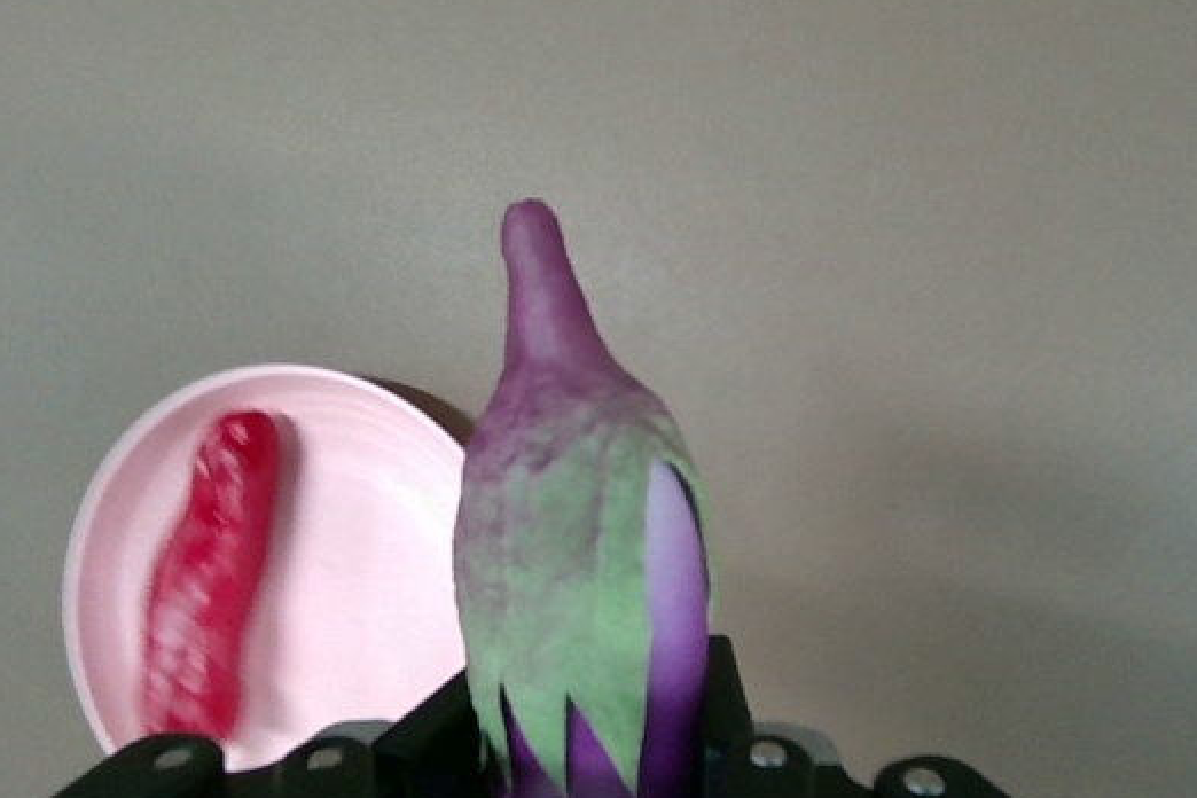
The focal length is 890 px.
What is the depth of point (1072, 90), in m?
0.307
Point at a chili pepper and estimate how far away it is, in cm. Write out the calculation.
Position in the image: (209, 574)
Edges: (155, 562), (259, 581)
Size in the image = √((259 − 155)² + (581 − 562)²) = 106 px
Real size ≈ 3.9 cm
Distance = focal length × real size / size in the image = 890 × 3.9 / 106 = 32.7 cm
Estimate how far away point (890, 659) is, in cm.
32.3
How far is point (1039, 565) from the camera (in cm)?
31.3
